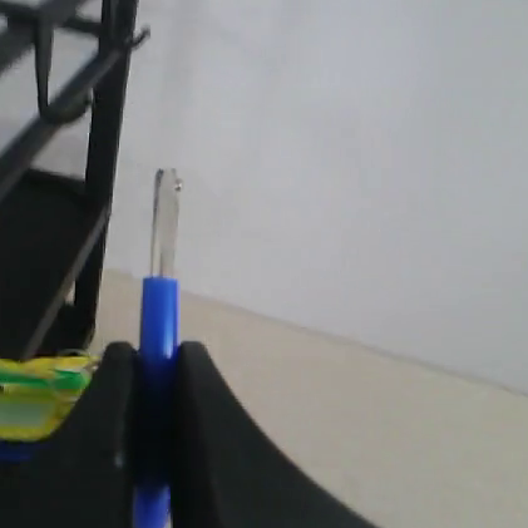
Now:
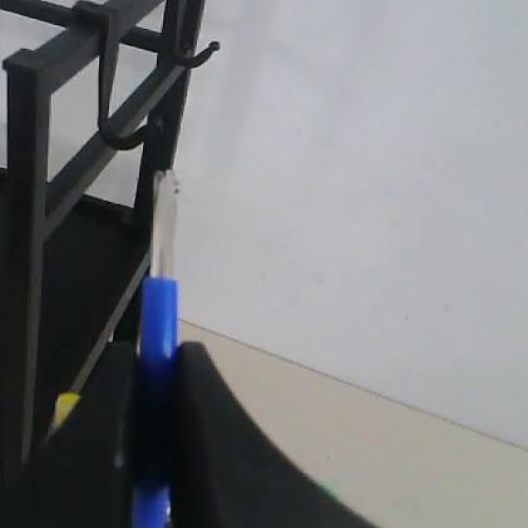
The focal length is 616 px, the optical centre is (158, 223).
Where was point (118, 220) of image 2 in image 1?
[70, 191]
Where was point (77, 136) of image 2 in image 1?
[27, 117]
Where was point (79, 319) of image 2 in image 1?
[34, 285]
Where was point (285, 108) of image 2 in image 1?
[218, 86]
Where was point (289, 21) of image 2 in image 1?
[217, 6]
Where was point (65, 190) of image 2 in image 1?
[11, 164]
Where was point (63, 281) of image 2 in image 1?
[18, 253]
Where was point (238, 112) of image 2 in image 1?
[177, 91]
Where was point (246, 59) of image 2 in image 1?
[181, 42]
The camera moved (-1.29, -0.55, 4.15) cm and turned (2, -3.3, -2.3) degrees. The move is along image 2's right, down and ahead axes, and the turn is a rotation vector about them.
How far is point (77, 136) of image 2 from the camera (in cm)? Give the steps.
Match in image 1: (27, 117)
Lens distortion: small
Without the rotation = (27, 117) rotated by (-2, 3.3, 2.3) degrees = (68, 136)
Disparity in x = 68 − 77 = -9 px, too small to triangulate
Estimated depth ≈ 57.3 cm
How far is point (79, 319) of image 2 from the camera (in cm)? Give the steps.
Match in image 1: (34, 285)
Lens distortion: small
Without the rotation = (34, 285) rotated by (-2, 3.3, 2.3) degrees = (67, 302)
Disparity in y = 302 − 319 = -17 px
Pixels from centre = 302 − 223 = 79 px
Depth = (focal length × move down − pixels from centre × move ahead) ÷ disparity = (616 × (-0.55) − 79 × 4.15) ÷ (-17) = (-338.8 − 327.85) ÷ (-17) = -666.65 ÷ (-17) = 39.2 cm
